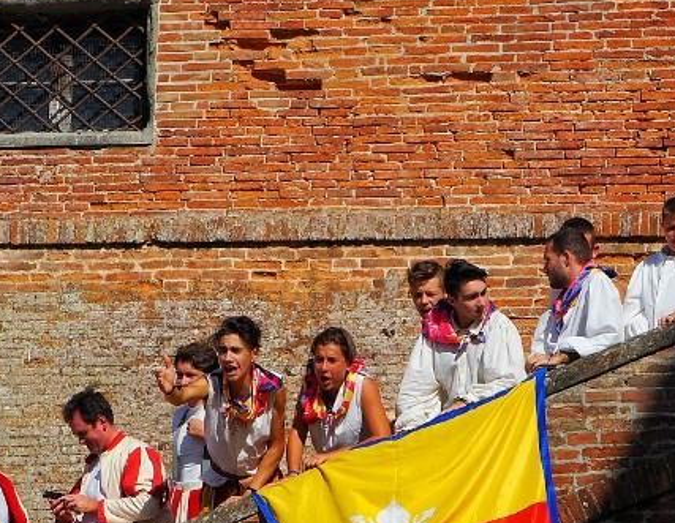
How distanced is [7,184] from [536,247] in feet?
12.9

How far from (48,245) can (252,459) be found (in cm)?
385

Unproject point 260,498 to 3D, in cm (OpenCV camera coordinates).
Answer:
(-40, 123, 959)

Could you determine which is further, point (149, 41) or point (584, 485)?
point (149, 41)

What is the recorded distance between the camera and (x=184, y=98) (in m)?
13.7

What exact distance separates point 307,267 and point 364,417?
331 centimetres

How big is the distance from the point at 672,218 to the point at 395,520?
2373 mm

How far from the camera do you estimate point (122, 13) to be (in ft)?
46.0

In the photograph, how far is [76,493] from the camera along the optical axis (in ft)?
34.8

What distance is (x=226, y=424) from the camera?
10141 millimetres

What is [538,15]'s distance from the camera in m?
13.4

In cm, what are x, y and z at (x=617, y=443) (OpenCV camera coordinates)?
(143, 93, 940)

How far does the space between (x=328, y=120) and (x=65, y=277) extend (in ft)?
7.26

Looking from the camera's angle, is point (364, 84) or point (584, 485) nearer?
point (584, 485)

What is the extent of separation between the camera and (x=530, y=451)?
9.43 meters

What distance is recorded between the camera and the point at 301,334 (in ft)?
42.8

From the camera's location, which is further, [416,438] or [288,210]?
[288,210]

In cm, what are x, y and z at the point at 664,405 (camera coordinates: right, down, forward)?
(167, 73, 940)

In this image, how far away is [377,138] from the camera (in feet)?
44.0

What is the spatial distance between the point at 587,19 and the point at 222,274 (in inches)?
126

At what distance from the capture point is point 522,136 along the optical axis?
521 inches
